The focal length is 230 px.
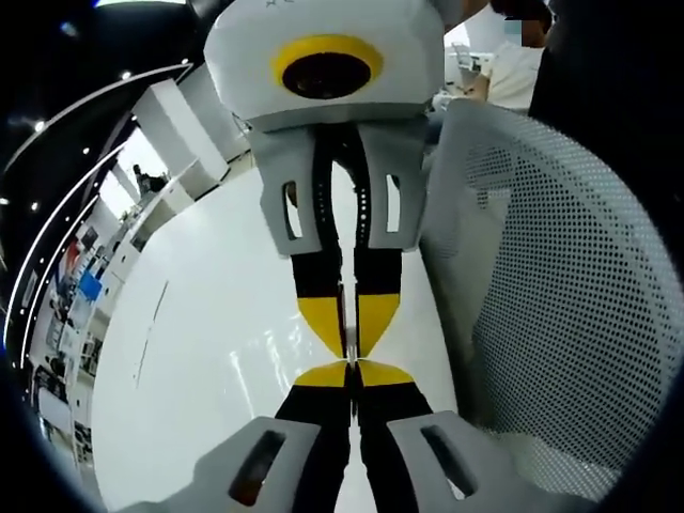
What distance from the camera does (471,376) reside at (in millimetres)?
155

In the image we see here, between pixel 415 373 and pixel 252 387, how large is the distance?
0.592ft

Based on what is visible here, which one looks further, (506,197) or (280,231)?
(506,197)

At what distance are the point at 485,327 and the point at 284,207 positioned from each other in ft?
0.572

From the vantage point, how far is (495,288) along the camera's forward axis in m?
0.150

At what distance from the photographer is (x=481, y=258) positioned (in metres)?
0.166

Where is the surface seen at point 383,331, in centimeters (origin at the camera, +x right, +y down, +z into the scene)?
(1.9, 4.1, 12.1)

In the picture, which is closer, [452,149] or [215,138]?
[452,149]

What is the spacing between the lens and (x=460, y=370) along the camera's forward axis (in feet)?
0.550

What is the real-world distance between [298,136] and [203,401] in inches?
13.00

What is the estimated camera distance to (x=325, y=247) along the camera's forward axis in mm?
110

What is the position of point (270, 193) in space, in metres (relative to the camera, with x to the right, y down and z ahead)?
(-0.037, -0.030, 0.100)

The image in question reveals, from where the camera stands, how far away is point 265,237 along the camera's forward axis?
15.33 inches

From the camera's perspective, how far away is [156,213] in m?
2.264

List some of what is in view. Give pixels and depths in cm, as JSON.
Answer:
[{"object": "white table", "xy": [203, 353], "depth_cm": 26.9}]

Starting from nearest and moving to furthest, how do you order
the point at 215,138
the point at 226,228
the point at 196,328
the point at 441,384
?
the point at 441,384
the point at 196,328
the point at 226,228
the point at 215,138

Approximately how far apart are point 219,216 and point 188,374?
0.443 metres

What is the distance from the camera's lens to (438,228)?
0.228 meters
